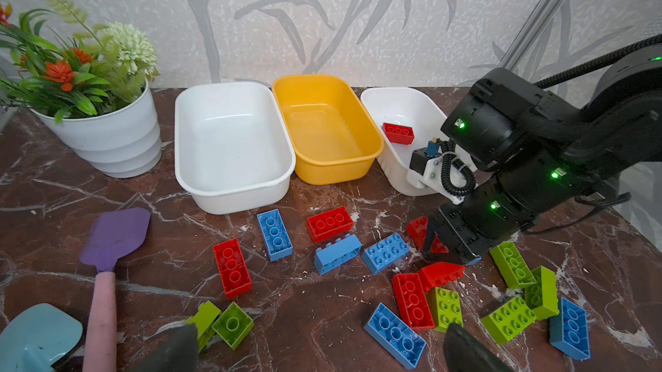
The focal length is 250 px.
If the gripper visits the blue brick seen at (388, 329) and then comes home, is the outward part of the trip rightward as seen from the wrist camera? Answer: Yes
Taking leftward in the camera view as positive, is the sideways position of the red lego seen at (234, 274) minus that of the gripper negative or positive? Answer: Positive
After a left-right flip of the image, is the blue brick seen at (388, 329) to the right or left of the red lego seen at (234, 274)? Answer: Left
If the image were mirrored left to right before planning, on which side, left or right, would the flower pot seen at (114, 140) appear? Answer: Right
